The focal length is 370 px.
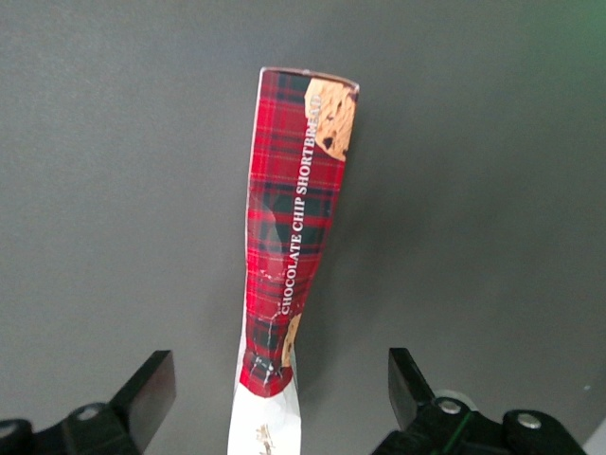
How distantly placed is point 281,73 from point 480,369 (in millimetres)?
309

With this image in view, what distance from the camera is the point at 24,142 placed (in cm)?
20.6

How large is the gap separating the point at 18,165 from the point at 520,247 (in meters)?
0.36

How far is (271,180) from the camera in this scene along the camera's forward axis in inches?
6.83

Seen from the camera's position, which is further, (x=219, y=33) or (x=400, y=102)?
(x=400, y=102)

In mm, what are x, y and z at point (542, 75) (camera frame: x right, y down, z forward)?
(166, -111, 257)

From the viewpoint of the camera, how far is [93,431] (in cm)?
9.5

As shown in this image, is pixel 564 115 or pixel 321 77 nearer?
pixel 321 77

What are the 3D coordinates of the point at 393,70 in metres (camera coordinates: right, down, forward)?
(0.056, -0.104, 0.235)

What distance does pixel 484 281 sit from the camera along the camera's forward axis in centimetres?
30.2

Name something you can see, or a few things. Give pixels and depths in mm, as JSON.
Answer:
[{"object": "box", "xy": [295, 228], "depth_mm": 180}]

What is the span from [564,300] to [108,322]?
1.233 ft

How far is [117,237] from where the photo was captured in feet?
0.76

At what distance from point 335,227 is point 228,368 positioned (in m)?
0.13

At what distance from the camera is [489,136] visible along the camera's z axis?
263 millimetres

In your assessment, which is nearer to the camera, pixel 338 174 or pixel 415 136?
pixel 338 174

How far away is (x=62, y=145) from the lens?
0.21 meters

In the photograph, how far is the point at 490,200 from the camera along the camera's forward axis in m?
0.28
